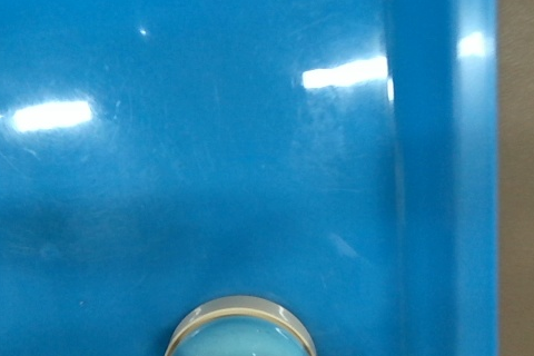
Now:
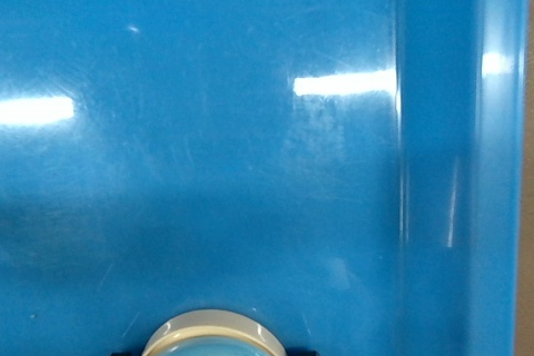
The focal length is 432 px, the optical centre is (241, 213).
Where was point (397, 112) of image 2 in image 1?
[390, 112]
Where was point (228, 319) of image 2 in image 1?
[250, 299]
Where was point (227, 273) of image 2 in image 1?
[247, 259]
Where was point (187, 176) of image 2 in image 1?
[209, 176]
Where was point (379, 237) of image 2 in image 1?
[380, 222]
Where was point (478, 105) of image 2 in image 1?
[457, 104]
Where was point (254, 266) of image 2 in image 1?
[270, 252]
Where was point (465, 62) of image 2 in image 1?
[444, 68]
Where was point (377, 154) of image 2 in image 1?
[374, 149]
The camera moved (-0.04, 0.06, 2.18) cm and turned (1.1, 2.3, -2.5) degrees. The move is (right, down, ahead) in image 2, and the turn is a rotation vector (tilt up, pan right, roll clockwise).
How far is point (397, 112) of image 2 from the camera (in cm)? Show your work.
Match in image 1: (390, 112)
Lens distortion: small
Corrected for the turn = (390, 112) rotated by (-1.1, -2.3, 2.5) degrees = (374, 128)
Parallax in x = 374 - 397 = -23 px
Pixels from centre = 374 - 241 = 133 px
Depth = (focal length × move right - pixels from centre × move ahead) / parallax = (432 × (-0.04) - 133 × 2.18) / (-23) = (-17.28 - 289.94) / (-23) = -307.22 / (-23) = 13.4 cm
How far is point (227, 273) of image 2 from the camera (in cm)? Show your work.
Match in image 1: (247, 259)
Lens distortion: small
Corrected for the turn = (247, 259) rotated by (-1.1, -2.3, 2.5) degrees = (227, 267)
Parallax in y = 267 - 273 = -6 px, too small to triangulate
Depth by eye ≈ 15.1 cm
